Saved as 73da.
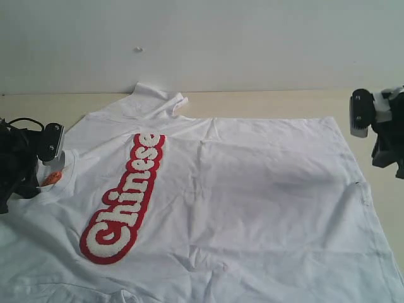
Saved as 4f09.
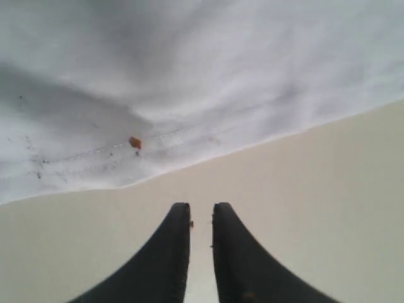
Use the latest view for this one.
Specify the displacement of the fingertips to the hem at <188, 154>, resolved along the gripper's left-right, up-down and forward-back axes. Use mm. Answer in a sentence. To touch the hem at <188, 154>, the robot must shift its gripper 6mm to the left, 4mm up and 54mm forward.
